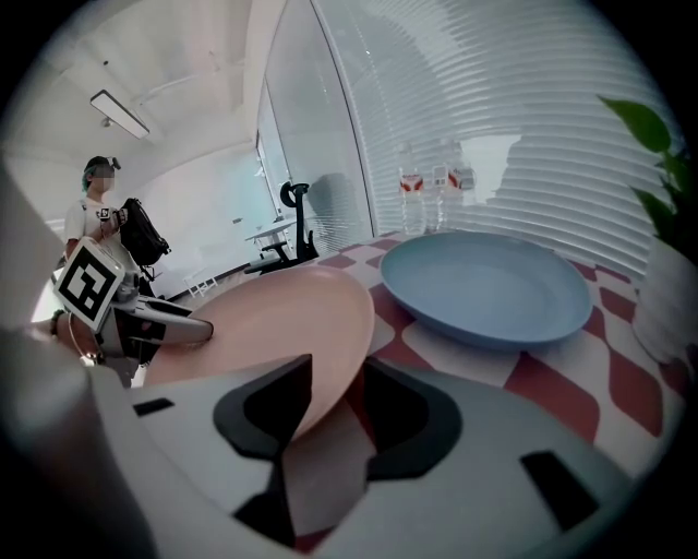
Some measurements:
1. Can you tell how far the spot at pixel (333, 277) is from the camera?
176 mm
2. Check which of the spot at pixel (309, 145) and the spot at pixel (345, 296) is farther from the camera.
the spot at pixel (309, 145)
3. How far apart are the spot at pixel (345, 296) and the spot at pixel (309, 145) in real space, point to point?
1149 mm
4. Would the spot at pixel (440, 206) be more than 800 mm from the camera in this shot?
no
